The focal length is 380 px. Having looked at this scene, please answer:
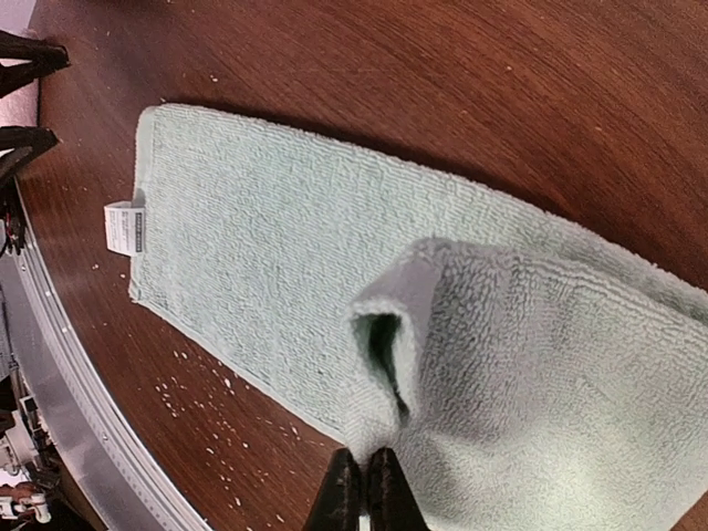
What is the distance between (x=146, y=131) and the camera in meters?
0.184

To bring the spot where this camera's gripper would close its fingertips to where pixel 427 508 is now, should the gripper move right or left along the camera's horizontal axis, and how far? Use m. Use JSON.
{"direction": "right", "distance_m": 0.022}

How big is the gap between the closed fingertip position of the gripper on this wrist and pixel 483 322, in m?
0.050

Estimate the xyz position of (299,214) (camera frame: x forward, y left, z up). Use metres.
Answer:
(0.149, 0.024, 0.020)

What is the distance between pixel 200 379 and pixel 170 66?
0.193 metres

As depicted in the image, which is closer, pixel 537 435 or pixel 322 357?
pixel 537 435

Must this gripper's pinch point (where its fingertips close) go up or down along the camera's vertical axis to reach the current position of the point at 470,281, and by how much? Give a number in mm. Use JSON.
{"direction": "up", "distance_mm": 50}

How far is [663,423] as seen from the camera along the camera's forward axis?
0.256 ft

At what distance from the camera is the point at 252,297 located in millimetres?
170

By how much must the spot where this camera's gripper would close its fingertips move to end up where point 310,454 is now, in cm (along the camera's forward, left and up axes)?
(9.1, 2.8, -4.8)

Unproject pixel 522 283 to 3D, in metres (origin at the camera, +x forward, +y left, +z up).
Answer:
(0.090, -0.042, -0.005)

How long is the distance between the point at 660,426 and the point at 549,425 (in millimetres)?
37

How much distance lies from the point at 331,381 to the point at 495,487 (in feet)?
0.271

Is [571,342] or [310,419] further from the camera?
[310,419]

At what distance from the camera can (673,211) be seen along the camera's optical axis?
0.303 feet

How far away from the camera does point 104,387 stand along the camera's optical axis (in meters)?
0.307

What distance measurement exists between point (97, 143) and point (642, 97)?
0.332 m

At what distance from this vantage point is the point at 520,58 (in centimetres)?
10.6

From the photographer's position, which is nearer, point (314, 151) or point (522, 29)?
point (522, 29)

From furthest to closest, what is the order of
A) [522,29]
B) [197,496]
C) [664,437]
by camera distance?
1. [197,496]
2. [522,29]
3. [664,437]

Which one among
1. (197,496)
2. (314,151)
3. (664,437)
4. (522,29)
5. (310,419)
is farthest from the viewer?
(197,496)

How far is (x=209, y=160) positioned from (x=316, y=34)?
78 mm

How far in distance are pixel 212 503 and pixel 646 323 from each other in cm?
32.0

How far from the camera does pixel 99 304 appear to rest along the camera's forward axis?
0.894 ft

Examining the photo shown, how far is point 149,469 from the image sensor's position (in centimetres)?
29.7

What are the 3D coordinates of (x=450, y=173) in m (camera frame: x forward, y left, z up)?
(0.126, -0.032, 0.031)

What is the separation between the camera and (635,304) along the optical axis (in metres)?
0.082
